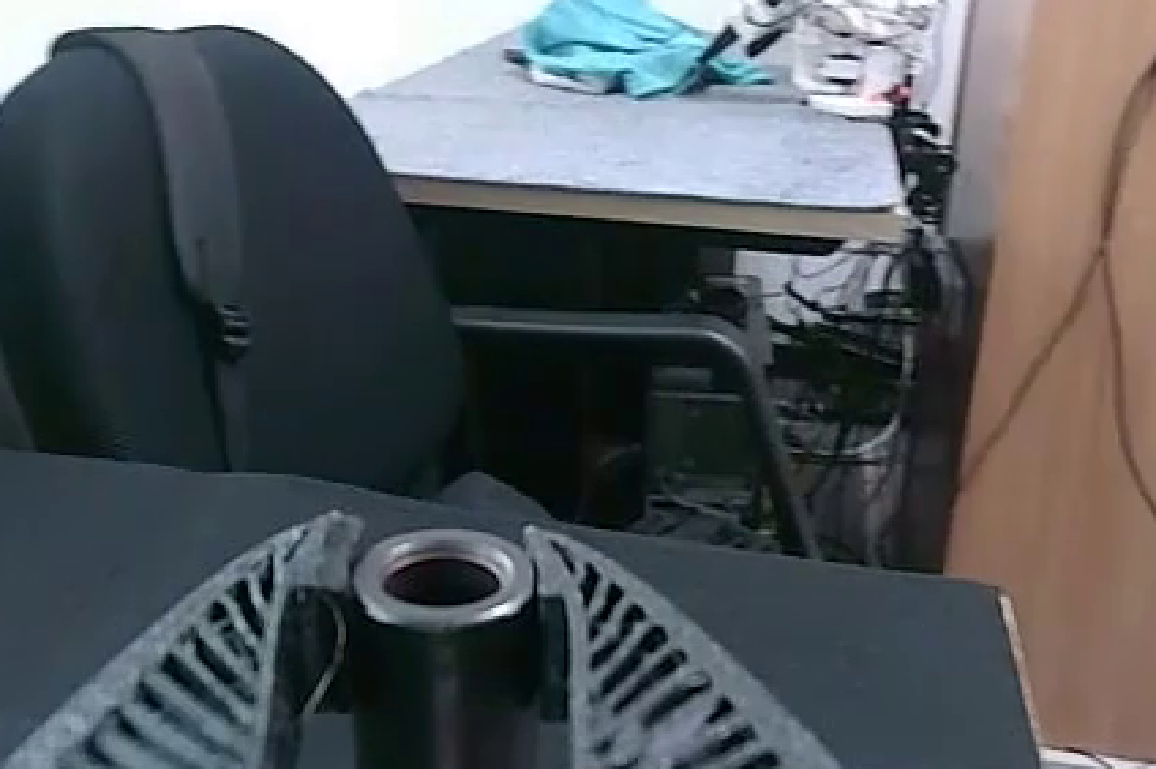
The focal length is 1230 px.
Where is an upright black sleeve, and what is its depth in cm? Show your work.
Position in the image: (437, 748)
Opposite edges: (356, 726), (536, 732)
Size in pixels = √((536 - 356)² + (732 - 726)²) = 180 px
Real size ≈ 1.8 cm
Distance from the camera = focal length · real size / size in pixels = 1230 · 1.8 / 180 = 12.3 cm
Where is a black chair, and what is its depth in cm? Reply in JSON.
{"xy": [336, 271], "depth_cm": 90.7}
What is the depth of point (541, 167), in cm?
112.2
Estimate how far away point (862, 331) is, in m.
1.639
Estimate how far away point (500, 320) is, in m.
1.025
